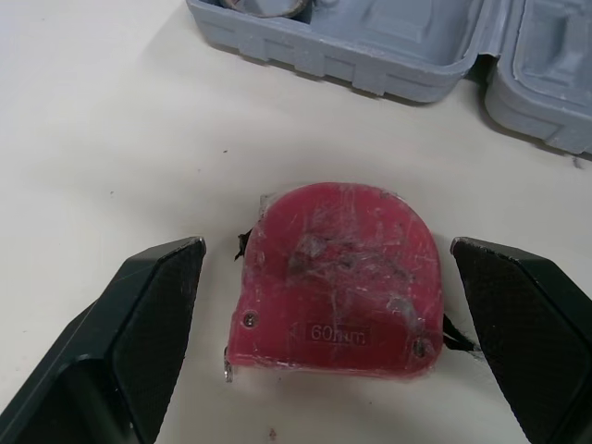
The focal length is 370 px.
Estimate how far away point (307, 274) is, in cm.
9.5
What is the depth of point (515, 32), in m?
0.132
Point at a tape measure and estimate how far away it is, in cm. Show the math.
Position in the image: (337, 288)
Opposite edges: (347, 184), (351, 373)
Apparent span = √((351 - 347)² + (373 - 184)²) = 189 px
Real span ≈ 5.2 cm
Depth = focal length · real span / apparent span = 370 · 5.2 / 189 = 10.2 cm
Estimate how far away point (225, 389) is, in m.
0.093
